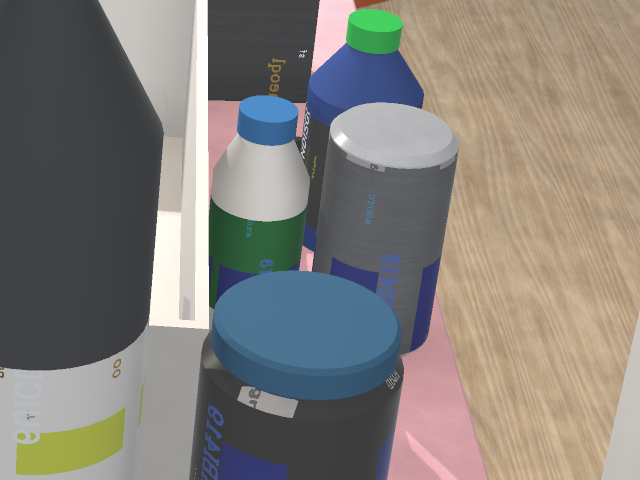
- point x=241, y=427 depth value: 75 centimeters
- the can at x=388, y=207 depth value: 97 centimeters
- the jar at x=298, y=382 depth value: 74 centimeters
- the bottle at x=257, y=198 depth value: 98 centimeters
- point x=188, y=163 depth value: 105 centimeters
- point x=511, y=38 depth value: 296 centimeters
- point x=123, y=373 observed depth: 73 centimeters
